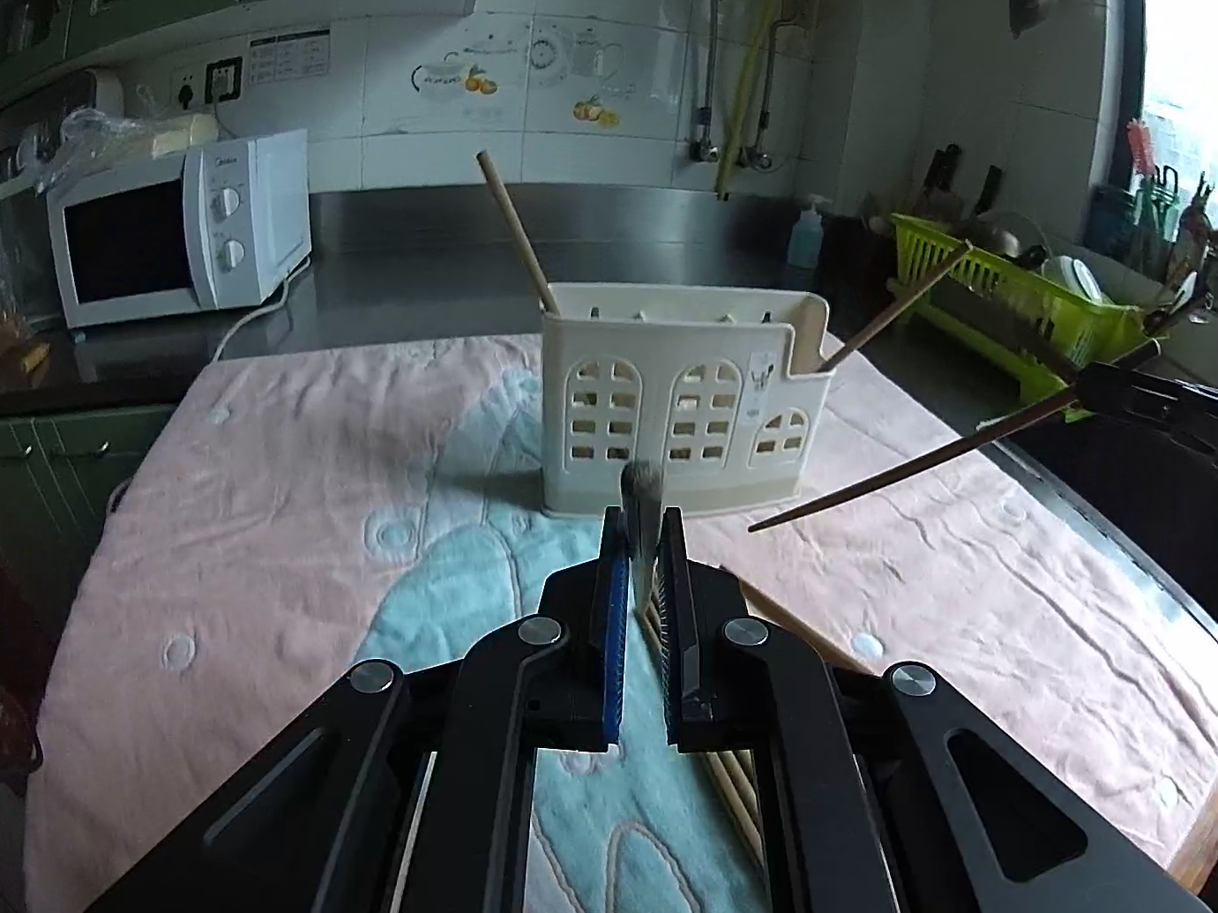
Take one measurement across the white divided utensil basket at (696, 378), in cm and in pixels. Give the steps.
Physical size ≈ 15.4 cm
Edge pixels: (687, 287), (687, 513)
Apparent size = 513 - 287 = 226 px
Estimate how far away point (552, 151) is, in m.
1.029
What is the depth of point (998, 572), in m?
0.332
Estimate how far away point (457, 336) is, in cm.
61.8
